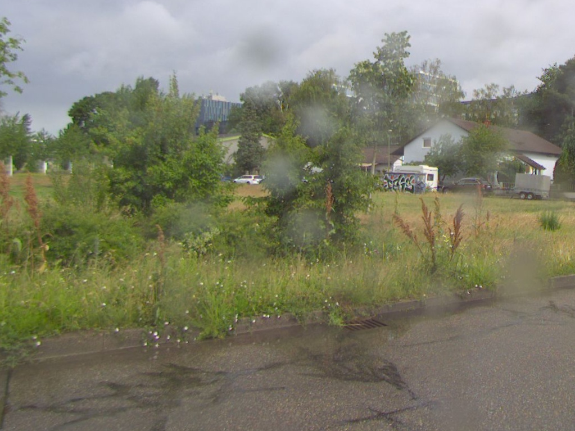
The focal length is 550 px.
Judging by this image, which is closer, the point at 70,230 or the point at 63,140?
the point at 70,230

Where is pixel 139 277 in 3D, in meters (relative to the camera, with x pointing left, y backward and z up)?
(1.59, -6.51, -0.65)

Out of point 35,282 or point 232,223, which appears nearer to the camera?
point 35,282

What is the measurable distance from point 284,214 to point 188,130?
3.47 meters

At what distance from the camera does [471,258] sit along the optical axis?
25.9ft

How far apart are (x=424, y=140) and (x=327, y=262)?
177 ft

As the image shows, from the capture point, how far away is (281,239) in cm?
889

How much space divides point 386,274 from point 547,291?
2.62 metres

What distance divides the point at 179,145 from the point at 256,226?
3863 millimetres

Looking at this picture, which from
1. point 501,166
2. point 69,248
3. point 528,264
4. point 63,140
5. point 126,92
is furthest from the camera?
point 63,140

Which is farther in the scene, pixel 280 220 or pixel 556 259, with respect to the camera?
pixel 280 220

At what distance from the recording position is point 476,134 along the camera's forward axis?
50.3m

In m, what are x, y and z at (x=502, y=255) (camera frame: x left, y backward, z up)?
(-3.39, -8.36, -0.62)

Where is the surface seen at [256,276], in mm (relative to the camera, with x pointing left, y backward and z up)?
(344, -6847, -697)

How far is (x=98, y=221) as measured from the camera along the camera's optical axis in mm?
7667

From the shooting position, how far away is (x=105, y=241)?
7.43 m

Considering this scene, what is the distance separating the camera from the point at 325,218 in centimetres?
864

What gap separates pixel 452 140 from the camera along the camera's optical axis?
52275 millimetres

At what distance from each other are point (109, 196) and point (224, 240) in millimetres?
3458

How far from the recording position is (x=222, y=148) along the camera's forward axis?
12.0 metres

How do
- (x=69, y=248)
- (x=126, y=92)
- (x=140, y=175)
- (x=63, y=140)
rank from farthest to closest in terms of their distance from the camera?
(x=63, y=140)
(x=126, y=92)
(x=140, y=175)
(x=69, y=248)

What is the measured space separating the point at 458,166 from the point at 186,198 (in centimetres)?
5037

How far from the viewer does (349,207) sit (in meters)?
10.0
